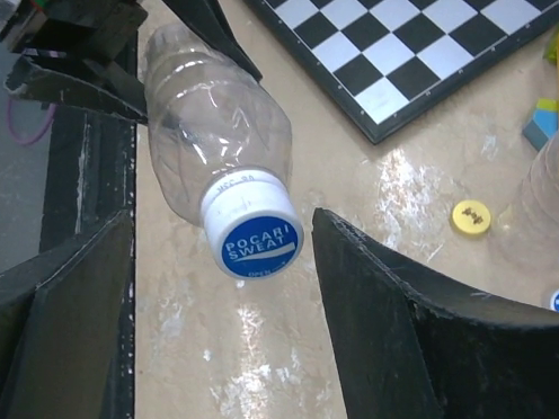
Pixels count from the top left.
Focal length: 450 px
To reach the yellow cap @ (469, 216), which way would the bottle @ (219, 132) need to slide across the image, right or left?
Right
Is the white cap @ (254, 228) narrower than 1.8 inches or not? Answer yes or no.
Yes
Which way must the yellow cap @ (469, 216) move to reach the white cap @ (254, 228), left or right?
Left
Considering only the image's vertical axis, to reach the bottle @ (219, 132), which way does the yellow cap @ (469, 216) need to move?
Up
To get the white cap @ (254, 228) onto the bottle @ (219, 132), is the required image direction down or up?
Up
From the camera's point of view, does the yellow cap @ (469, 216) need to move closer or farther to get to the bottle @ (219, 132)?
Closer
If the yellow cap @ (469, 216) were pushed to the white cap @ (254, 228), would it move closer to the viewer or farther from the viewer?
Closer
